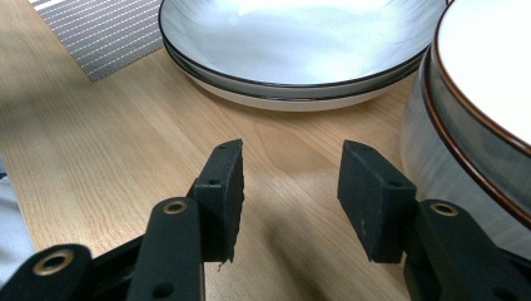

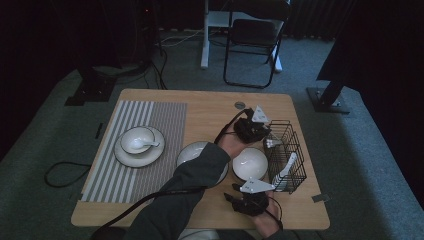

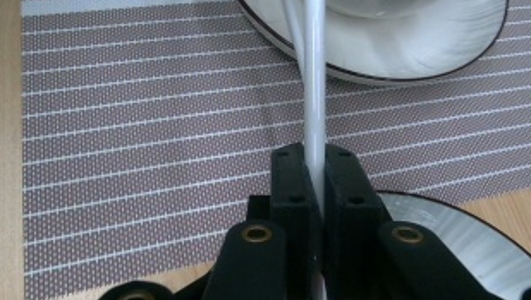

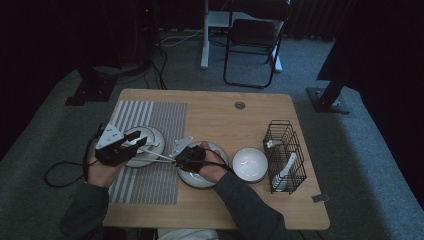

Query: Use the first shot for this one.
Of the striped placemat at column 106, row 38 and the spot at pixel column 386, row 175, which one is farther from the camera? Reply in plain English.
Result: Of the spot at pixel column 386, row 175 and the striped placemat at column 106, row 38, the more distant from the viewpoint is the striped placemat at column 106, row 38.
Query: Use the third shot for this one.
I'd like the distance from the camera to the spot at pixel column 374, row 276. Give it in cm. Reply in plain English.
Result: The distance between the lens and the spot at pixel column 374, row 276 is 7.2 cm.
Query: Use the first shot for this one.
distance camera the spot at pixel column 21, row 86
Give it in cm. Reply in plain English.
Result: The distance between the lens and the spot at pixel column 21, row 86 is 20.1 cm.
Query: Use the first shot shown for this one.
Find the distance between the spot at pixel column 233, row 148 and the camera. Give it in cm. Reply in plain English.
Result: Along the camera's viewing axis, the spot at pixel column 233, row 148 is 9.5 cm out.
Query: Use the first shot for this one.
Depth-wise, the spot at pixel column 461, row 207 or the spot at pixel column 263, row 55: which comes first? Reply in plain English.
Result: Between the spot at pixel column 461, row 207 and the spot at pixel column 263, row 55, the one closer to the camera is the spot at pixel column 461, row 207.
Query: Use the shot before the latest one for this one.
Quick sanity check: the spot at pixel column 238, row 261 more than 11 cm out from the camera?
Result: nope
